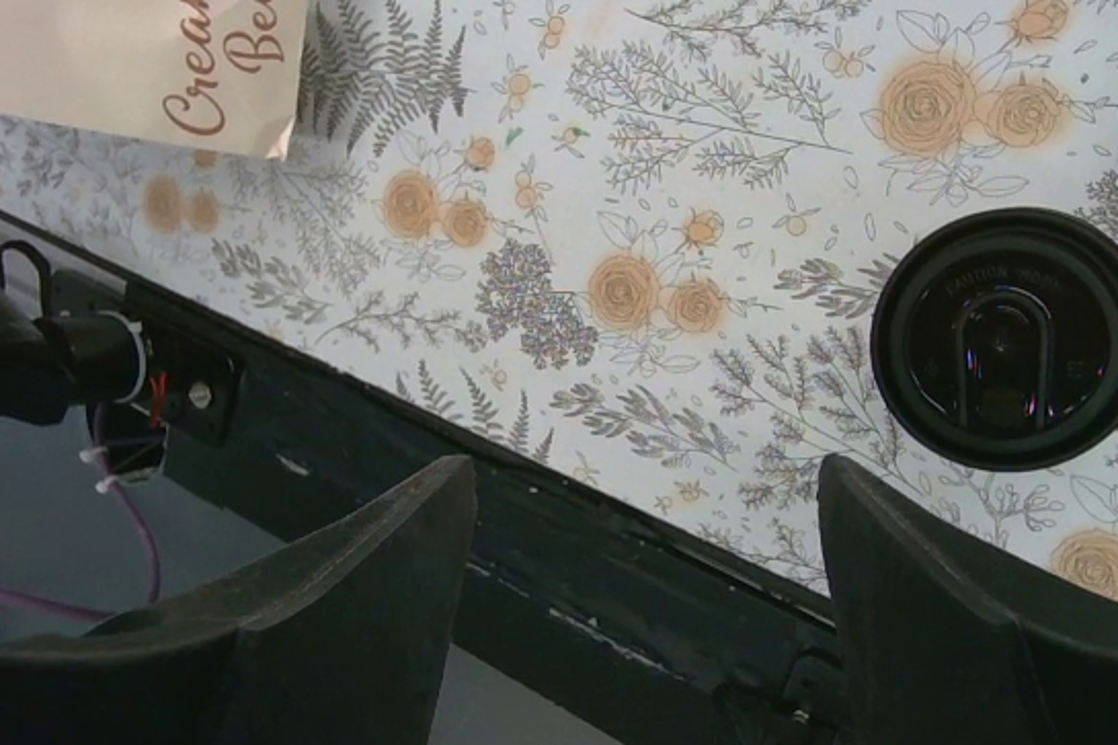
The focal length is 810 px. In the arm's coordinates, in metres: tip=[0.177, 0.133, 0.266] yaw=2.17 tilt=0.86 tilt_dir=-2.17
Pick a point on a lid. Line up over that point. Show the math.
Lid: at (1012, 341)
Spot straight below the gripper: (864, 366)
Error right in the image ≈ 0.063 m
Error up in the image ≈ 0.018 m
Image right, in the arm's axes = (cos(yaw), sin(yaw)) = (cos(2.17), sin(2.17)) = (-0.564, 0.826)
Image up, in the arm's axes = (-sin(yaw), cos(yaw)) = (-0.826, -0.564)
Move = error right × image right + error up × image up = 0.063 × (-0.564, 0.826) + 0.018 × (-0.826, -0.564) = (-0.050, 0.042) m
Target = tip + move = (0.177, 0.133) + (-0.050, 0.042) = (0.127, 0.175) m
Distance to move = √((-0.050)² + 0.042²) = 0.065 m
Lined up before moving (within 0.02 m)? 0.065 ≥ 0.02, so no
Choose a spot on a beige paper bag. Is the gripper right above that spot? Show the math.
Beige paper bag: at (150, 11)
Spot straight below the gripper: (864, 366)
Error right in the image ≈ -0.306 m
Error up in the image ≈ 0.165 m
Image right, in the arm's axes = (cos(yaw), sin(yaw)) = (cos(2.17), sin(2.17)) = (-0.564, 0.826)
Image up, in the arm's axes = (-sin(yaw), cos(yaw)) = (-0.826, -0.564)
Move = error right × image right + error up × image up = -0.306 × (-0.564, 0.826) + 0.165 × (-0.826, -0.564) = (0.036, -0.346) m
Target = tip + move = (0.177, 0.133) + (0.036, -0.346) = (0.213, -0.213) m
Distance to move = √(0.036² + (-0.346)²) = 0.348 m
Lined up (within 0.02 m)? 0.348 ≥ 0.02, so no
